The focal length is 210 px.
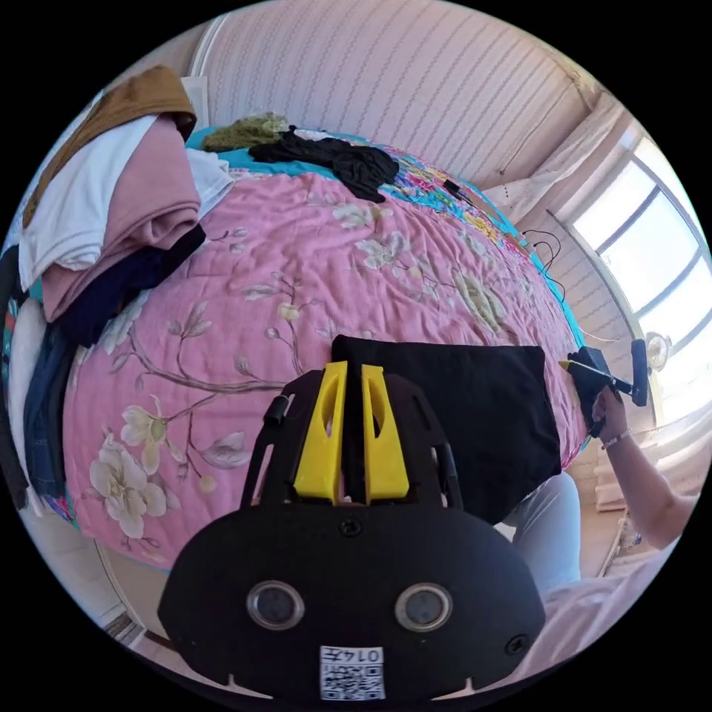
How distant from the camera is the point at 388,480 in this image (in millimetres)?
63

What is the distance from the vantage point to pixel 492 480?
0.241 m

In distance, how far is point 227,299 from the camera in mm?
223

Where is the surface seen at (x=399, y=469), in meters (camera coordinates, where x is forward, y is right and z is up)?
(0.066, 0.014, -0.037)

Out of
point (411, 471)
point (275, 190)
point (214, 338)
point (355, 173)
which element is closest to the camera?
point (411, 471)

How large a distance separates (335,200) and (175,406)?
0.483 metres

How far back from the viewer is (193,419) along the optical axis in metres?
0.163

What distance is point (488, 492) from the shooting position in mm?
234

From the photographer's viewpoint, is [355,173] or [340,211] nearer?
[340,211]

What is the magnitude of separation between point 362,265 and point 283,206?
0.675 ft

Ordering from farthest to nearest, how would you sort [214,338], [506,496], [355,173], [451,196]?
[451,196] > [355,173] > [506,496] > [214,338]

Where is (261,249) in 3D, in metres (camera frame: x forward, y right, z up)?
(0.273, -0.151, 0.172)

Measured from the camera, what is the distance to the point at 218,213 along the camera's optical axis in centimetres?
27.4

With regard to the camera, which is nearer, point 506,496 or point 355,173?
point 506,496

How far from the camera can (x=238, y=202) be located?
296 millimetres

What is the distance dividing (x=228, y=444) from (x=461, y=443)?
277 mm

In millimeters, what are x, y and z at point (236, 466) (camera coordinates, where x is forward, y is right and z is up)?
(166, -119, -101)

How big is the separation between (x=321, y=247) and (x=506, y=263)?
2.173ft

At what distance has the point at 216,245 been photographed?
0.251m

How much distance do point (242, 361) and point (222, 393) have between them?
0.129ft

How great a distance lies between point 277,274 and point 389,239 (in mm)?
257

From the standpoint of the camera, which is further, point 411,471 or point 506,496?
point 506,496

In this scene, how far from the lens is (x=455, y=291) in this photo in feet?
1.313
